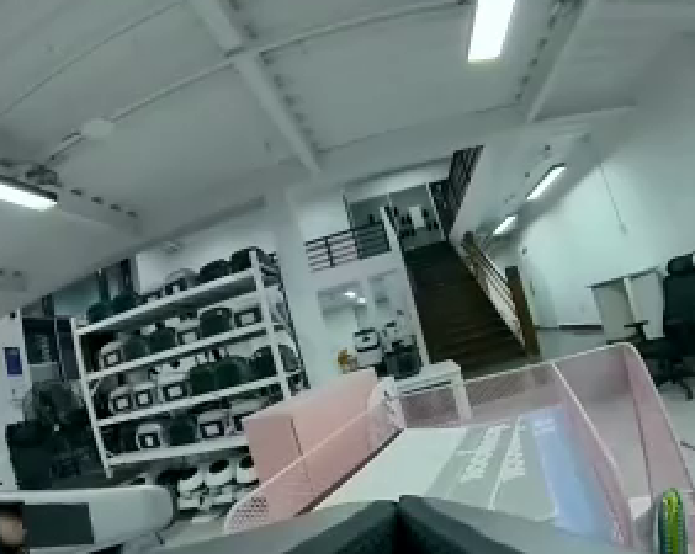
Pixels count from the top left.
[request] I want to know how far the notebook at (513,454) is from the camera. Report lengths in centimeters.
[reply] It's about 26.5 centimeters away.
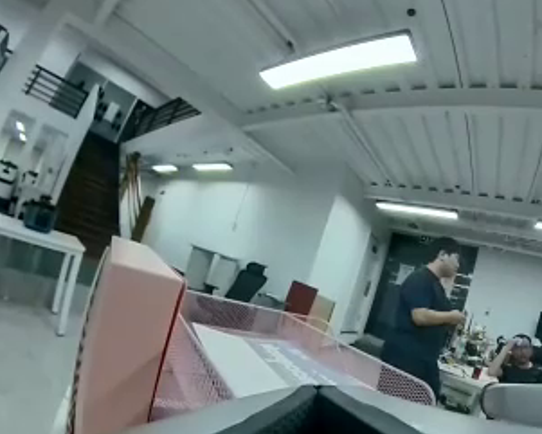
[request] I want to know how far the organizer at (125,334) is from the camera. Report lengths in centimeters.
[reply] It's about 19.4 centimeters away.
